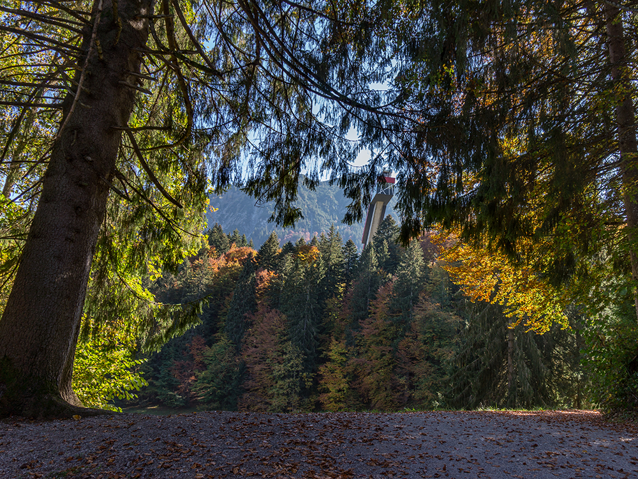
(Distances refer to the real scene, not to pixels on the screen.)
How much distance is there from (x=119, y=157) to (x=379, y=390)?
20029mm

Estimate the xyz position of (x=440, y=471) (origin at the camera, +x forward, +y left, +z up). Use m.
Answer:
(2.82, -1.02, -1.95)

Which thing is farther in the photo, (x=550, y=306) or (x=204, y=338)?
(x=204, y=338)

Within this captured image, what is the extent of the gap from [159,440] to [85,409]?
1.21m

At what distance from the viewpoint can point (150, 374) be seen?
3086 cm

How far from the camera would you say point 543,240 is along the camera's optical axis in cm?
575

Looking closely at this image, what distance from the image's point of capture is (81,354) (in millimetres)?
7410

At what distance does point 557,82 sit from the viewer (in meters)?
4.05

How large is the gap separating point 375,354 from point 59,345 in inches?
786

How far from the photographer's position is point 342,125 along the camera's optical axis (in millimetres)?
4516

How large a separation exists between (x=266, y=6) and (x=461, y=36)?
9.13 ft

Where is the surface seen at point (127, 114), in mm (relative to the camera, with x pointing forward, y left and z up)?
(3941, 2241, 1470)

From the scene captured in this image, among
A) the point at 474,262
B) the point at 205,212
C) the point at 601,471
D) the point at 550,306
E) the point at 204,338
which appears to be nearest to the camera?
the point at 601,471

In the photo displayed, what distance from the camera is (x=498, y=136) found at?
3914mm

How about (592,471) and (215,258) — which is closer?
(592,471)

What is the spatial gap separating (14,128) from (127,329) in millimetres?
3247

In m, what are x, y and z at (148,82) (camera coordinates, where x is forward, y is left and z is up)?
(5.30, 2.69, 2.48)

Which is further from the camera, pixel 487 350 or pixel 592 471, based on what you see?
pixel 487 350

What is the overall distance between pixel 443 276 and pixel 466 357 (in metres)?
7.13

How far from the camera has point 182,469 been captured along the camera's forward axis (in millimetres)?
2322

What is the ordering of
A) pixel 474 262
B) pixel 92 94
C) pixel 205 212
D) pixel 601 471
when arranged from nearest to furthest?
pixel 601 471 → pixel 92 94 → pixel 205 212 → pixel 474 262

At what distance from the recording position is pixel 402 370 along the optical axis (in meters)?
20.1

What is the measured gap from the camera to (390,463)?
2.88m
